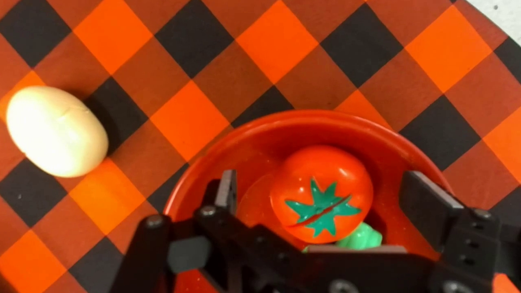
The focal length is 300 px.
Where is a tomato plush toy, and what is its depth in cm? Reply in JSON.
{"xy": [320, 192], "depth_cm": 16.1}
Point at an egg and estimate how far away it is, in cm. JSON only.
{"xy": [57, 130], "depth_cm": 17.2}
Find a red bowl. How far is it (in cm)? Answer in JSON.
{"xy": [255, 147], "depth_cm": 16.7}
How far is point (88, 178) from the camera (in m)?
0.213
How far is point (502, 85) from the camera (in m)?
0.194
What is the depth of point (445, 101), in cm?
19.7
